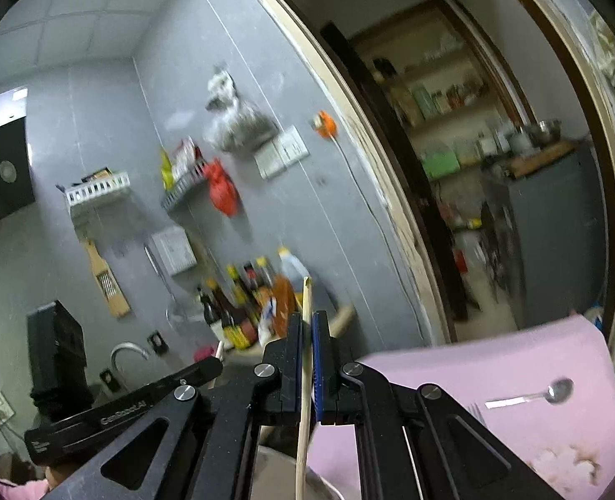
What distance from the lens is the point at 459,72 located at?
124.4cm

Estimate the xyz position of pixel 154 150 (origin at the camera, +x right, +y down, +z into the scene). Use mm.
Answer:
(-672, -442, 924)

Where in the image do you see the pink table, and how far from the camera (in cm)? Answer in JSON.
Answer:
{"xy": [509, 361], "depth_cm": 27.5}

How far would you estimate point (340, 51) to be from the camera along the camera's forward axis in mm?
1162

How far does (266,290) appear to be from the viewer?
86.6 centimetres

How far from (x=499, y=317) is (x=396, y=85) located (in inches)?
67.57

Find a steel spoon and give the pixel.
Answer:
(550, 392)

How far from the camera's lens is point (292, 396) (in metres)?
0.070

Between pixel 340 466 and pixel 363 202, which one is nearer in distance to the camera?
pixel 340 466

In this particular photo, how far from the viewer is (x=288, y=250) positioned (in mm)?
748

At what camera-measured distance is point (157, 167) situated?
92.1 centimetres

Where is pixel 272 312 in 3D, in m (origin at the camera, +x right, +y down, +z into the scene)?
(-0.106, 0.189, 0.761)

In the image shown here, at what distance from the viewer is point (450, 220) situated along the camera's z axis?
1.603 meters

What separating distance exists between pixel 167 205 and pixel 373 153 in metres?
0.770

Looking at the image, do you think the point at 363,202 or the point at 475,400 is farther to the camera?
the point at 363,202

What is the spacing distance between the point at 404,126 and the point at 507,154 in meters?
0.749

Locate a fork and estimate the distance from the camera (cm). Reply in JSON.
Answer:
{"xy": [477, 411], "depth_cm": 24.3}

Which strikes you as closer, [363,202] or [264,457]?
[264,457]

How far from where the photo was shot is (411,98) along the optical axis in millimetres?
1470

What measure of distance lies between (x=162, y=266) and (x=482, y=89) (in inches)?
83.73
